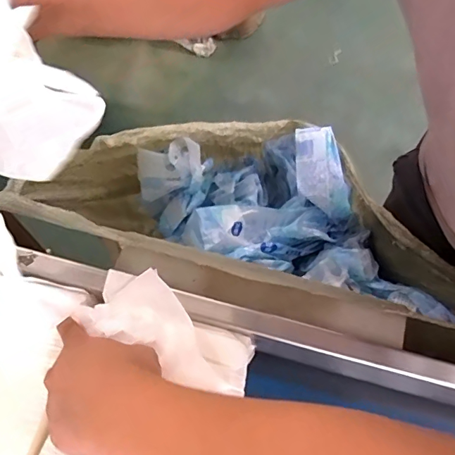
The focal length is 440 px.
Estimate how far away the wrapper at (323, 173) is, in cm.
70.8
